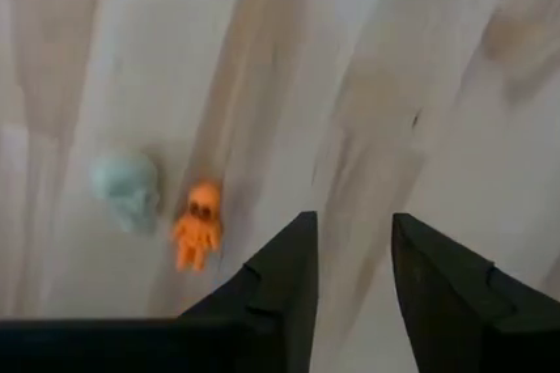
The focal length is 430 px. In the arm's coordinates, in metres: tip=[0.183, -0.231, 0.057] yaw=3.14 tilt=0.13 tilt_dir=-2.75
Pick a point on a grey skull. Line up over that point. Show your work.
Grey skull: pixel (128, 187)
Going straight down, the gripper lands at: (324, 159)
Gap right in the picture ~ -0.074 m
Gap up in the picture ~ -0.005 m
Picture right, in the arm's axes = (cos(yaw), sin(yaw)) = (cos(3.14), sin(3.14)) = (-1.000, 0.002)
Picture up, in the arm's axes = (-sin(yaw), cos(yaw)) = (-0.002, -1.000)
Move = gap right * picture right + gap up * picture up = -0.074 * (-1.000, 0.002) + (-0.005) * (-0.002, -1.000) = (0.074, 0.005) m
Goal = tip + move = (0.183, -0.231) + (0.074, 0.005) = (0.257, -0.226) m
Distance to move = sqrt(0.074**2 + 0.005**2) = 0.074 m
Lined up before the move (within 0.02 m)? 0.074 >= 0.02, so no
